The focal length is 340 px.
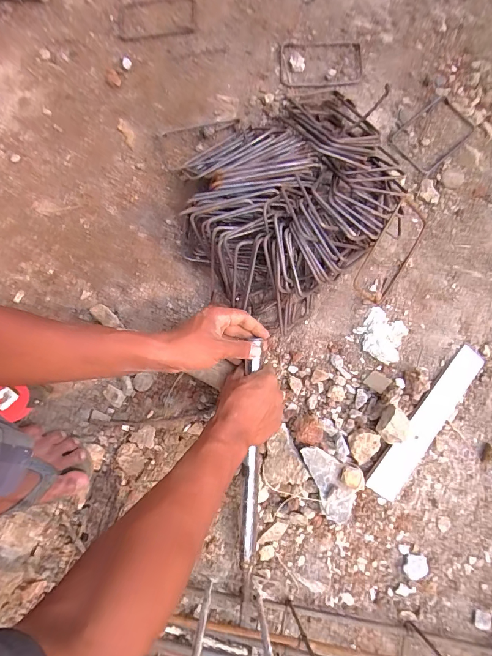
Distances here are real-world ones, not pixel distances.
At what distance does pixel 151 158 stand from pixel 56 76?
25.2cm

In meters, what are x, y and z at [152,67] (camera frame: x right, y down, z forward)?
(-0.168, -0.465, 0.613)

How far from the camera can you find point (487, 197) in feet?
2.006

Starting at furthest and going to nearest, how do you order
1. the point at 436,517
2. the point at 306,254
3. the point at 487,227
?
the point at 487,227, the point at 436,517, the point at 306,254

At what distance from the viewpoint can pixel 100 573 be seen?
263 mm

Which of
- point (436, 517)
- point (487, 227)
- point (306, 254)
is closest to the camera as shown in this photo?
point (306, 254)

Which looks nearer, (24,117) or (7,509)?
(7,509)

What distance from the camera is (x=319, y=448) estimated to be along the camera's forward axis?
50.2 centimetres

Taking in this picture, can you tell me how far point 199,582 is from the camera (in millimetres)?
542

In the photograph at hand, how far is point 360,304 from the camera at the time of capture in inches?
21.70

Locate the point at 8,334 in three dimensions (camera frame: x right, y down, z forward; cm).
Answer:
(-25.8, 0.7, 37.3)

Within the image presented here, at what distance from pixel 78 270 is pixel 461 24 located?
2.609 ft

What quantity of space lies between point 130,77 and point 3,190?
295mm

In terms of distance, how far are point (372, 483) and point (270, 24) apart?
31.06 inches

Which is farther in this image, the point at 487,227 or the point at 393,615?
the point at 487,227

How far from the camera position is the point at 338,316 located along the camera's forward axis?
56.2cm

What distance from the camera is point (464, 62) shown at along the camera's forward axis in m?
0.605

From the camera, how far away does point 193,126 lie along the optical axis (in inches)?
23.00

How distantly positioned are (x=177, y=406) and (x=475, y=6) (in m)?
0.874

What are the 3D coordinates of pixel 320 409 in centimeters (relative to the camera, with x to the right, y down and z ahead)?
(11.5, 12.5, 52.7)

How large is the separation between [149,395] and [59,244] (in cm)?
28.3

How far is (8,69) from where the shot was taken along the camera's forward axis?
0.620 metres

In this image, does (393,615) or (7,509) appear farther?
(393,615)
